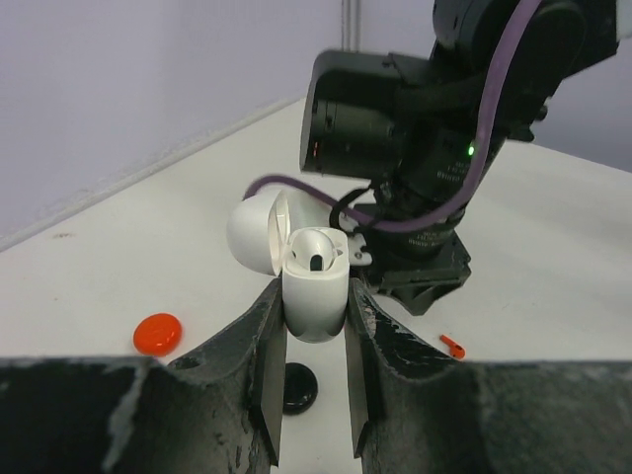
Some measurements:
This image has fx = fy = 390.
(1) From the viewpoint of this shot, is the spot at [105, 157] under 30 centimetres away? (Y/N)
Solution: N
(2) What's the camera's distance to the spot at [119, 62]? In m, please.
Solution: approx. 0.549 metres
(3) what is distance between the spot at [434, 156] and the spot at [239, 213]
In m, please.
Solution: approx. 0.145 metres
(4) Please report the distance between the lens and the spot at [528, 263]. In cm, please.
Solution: approx. 47.7 centimetres
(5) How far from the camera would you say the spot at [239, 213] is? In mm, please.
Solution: approx. 114 millimetres
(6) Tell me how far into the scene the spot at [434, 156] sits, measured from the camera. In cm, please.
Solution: approx. 22.1 centimetres
